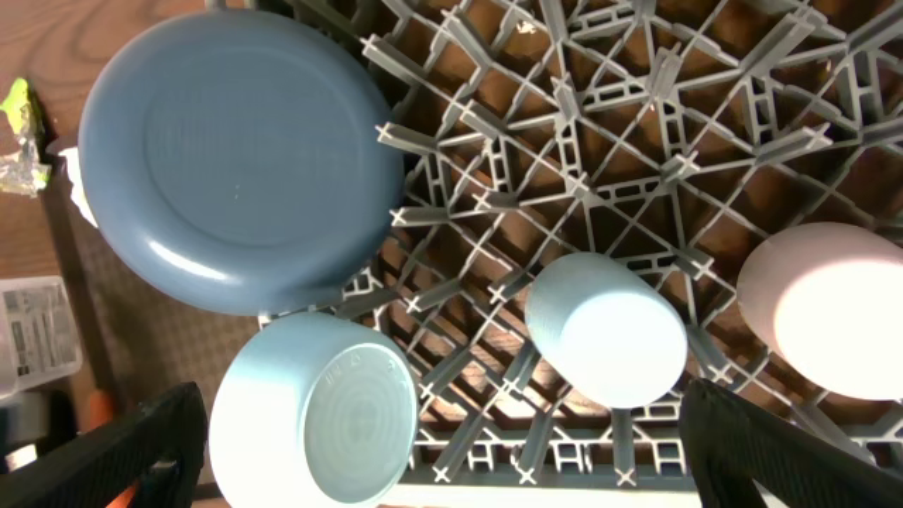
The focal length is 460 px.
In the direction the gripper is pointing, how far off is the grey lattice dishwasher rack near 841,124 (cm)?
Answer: 19.7 centimetres
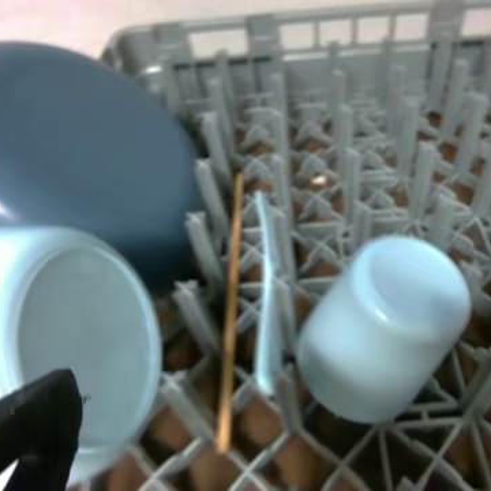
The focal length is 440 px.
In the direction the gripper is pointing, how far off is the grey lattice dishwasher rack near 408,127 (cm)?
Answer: 30.8 centimetres
